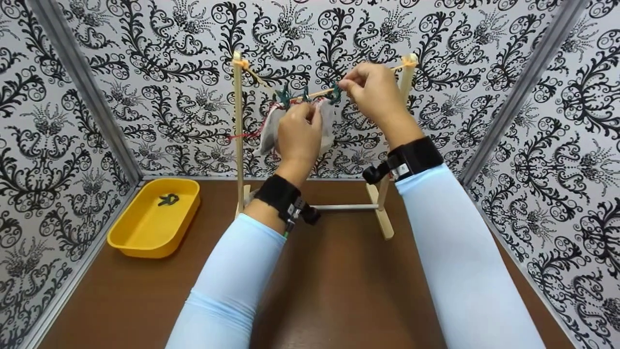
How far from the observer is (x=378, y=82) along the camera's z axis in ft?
1.453

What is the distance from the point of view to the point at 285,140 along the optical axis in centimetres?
48.1

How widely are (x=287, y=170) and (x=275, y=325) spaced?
349 mm

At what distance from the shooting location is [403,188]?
0.409 m

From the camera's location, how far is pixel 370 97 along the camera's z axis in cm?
44.4

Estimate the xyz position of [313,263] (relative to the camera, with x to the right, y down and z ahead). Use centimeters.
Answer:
(1.3, 23.5, 65.1)

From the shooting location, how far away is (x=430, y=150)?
16.06 inches

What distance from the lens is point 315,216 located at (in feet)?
1.559

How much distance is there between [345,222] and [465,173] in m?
0.529

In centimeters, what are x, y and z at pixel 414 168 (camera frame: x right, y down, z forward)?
(16.7, -0.7, 39.6)

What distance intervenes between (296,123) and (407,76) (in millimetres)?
269

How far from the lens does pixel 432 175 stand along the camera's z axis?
386 millimetres

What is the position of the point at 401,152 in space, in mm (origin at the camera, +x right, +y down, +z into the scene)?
(151, -31, 409)

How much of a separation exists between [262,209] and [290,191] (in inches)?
2.14

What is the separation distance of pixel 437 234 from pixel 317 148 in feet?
0.822

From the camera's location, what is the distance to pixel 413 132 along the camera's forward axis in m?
0.420

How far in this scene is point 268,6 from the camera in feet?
1.820

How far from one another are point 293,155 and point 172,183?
532 mm
